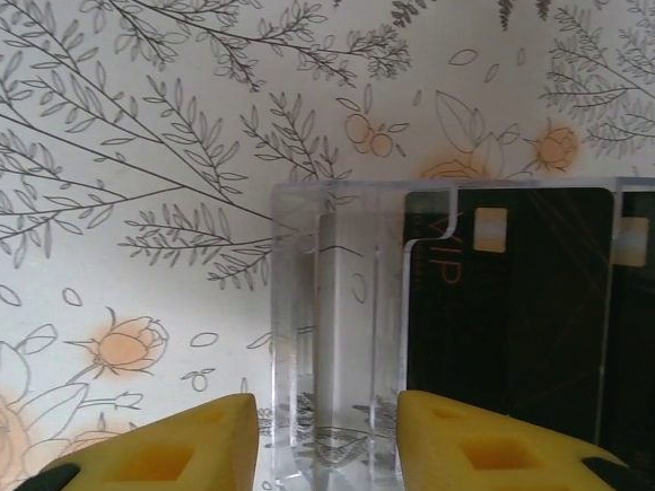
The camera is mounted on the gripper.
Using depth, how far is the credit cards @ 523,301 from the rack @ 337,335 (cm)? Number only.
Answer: 6.7
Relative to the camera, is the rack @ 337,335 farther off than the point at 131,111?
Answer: Yes.
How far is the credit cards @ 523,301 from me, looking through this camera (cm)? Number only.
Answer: 10.4
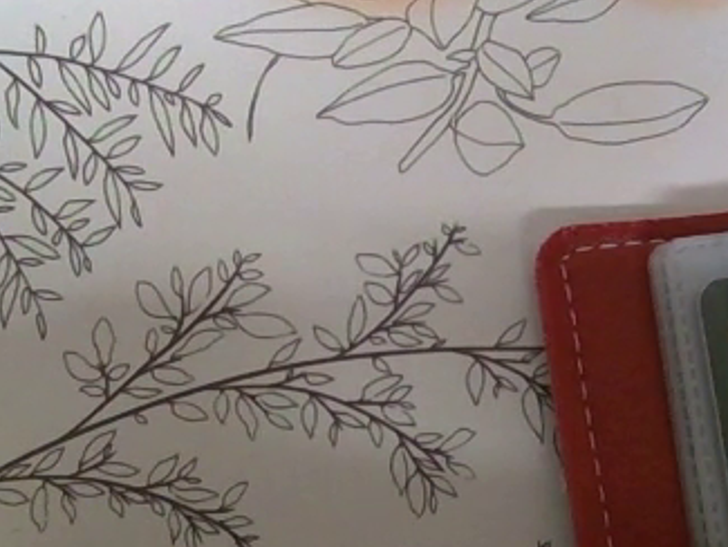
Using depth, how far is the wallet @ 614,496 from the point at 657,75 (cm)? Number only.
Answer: 5.4
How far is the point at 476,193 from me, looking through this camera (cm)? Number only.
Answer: 11.1
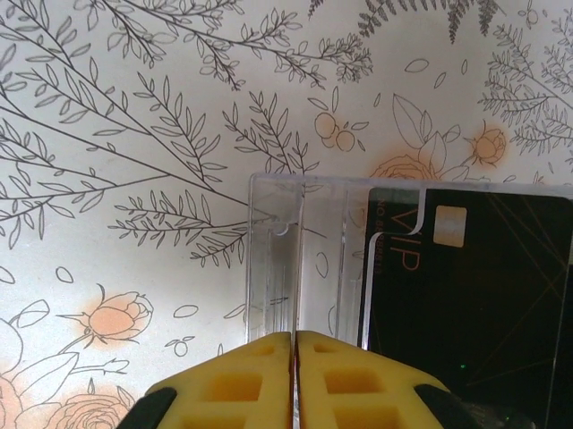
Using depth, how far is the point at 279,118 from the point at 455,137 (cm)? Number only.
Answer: 8.4
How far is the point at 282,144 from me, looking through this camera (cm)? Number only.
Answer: 12.8
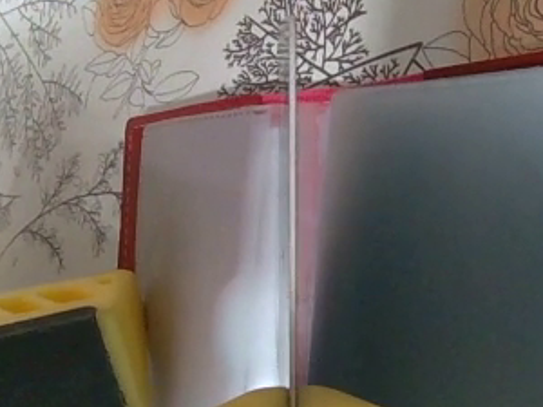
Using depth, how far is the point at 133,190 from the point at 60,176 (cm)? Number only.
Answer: 5.8
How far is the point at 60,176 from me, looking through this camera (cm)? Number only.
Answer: 23.8
